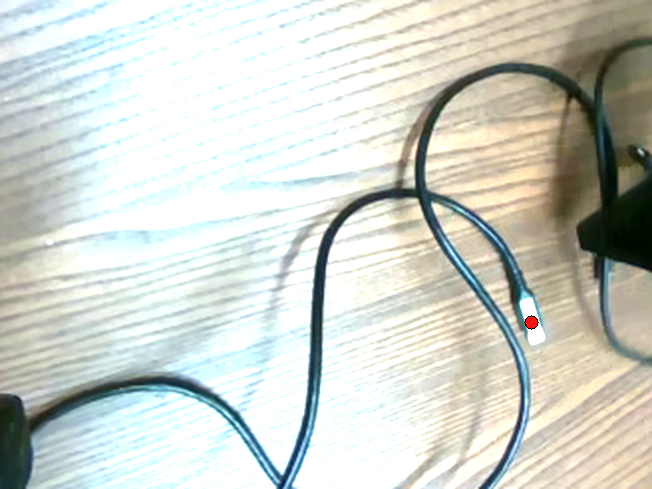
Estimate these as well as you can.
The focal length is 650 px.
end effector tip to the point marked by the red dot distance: 275 millimeters.
